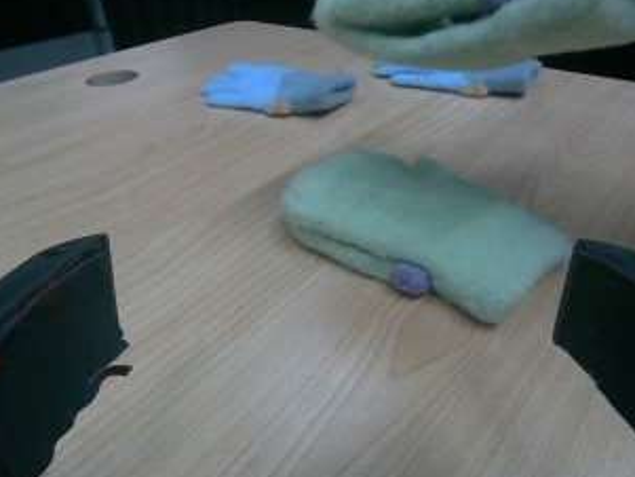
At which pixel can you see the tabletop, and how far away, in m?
(163, 197), 0.249 m

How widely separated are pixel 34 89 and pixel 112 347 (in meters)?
0.425

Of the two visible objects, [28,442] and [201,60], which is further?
[201,60]

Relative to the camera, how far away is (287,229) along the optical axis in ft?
0.739

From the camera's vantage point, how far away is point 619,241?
0.707ft

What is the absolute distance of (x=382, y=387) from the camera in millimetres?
152

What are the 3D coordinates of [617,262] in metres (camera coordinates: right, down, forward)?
(0.052, 0.004, 0.083)

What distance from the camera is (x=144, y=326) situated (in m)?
0.173

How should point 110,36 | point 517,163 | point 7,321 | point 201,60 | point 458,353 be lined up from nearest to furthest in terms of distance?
point 7,321, point 458,353, point 517,163, point 201,60, point 110,36

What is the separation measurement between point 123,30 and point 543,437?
4.313 ft

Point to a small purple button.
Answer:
[410, 277]

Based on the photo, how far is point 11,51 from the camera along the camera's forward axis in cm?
114.9

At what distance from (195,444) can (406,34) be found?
0.161m

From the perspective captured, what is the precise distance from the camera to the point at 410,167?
0.230m

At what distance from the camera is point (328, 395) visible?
149 millimetres

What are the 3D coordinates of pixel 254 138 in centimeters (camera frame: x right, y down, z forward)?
(-4.4, -6.8, 31.1)

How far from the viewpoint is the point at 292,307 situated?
18.1 centimetres

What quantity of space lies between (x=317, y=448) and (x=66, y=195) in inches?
8.09

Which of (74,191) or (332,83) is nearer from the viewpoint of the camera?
(74,191)
